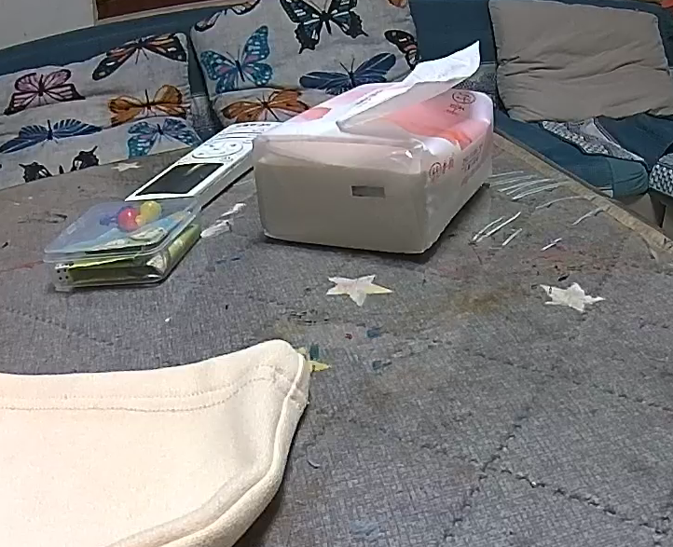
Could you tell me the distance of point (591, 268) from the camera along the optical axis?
11.74 inches

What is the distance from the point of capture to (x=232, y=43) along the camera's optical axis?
182.2 centimetres

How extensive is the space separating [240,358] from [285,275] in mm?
96

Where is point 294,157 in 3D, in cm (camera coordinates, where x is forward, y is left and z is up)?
(31.8, 2.0, 5.4)

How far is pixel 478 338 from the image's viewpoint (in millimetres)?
249

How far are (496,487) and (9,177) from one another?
1.652 metres

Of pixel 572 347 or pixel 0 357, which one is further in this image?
pixel 0 357

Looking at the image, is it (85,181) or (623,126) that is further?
(623,126)

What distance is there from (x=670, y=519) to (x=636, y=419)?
0.146ft

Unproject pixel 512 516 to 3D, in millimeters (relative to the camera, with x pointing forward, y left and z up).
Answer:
(168, -46, -63)

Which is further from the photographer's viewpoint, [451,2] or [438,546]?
[451,2]

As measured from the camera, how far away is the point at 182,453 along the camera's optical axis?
0.620ft

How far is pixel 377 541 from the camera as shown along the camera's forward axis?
16.5 cm

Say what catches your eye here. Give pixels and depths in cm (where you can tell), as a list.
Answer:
- tissue pack (373, 165): 30.4 cm
- small clear box (121, 243)
- grey star-patterned tablecloth (517, 435): 19.8 cm
- white remote (201, 165): 43.3 cm

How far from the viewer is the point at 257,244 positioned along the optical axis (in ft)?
1.124

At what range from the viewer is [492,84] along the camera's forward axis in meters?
2.061

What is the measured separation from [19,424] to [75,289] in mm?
119

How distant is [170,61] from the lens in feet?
5.922
